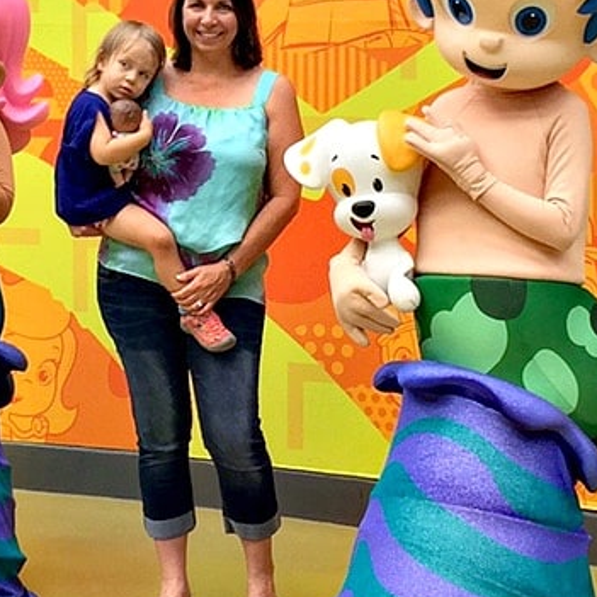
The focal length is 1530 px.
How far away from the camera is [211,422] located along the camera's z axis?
321cm

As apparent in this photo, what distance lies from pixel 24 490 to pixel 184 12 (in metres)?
2.16

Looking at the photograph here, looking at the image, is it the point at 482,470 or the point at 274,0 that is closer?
the point at 482,470

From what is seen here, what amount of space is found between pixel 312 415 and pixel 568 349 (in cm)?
178

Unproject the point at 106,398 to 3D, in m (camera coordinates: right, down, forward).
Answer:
(-0.60, 0.31, 4.76)

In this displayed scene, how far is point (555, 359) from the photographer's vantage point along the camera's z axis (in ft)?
8.90

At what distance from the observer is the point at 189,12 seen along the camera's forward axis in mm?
3121

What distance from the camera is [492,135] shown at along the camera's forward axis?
110 inches

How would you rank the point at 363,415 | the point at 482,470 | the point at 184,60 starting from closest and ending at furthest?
the point at 482,470
the point at 184,60
the point at 363,415

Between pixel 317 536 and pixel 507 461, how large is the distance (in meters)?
1.61

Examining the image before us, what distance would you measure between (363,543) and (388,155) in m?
0.71

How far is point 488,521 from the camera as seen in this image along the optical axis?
2.66m

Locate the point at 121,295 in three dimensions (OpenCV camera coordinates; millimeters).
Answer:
(-368, -7, 3172)

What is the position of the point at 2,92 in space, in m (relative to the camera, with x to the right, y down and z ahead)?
(-0.68, -0.48, 3.52)

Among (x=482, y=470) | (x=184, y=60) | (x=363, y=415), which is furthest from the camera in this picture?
(x=363, y=415)

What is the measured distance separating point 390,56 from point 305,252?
61cm

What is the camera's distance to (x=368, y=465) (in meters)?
4.35

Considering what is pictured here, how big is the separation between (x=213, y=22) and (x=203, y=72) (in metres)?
0.12

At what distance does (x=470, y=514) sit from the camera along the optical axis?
267cm

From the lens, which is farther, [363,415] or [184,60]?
[363,415]

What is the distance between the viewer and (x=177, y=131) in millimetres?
3096

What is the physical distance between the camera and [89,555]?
395cm

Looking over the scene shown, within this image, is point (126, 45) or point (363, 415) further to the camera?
point (363, 415)
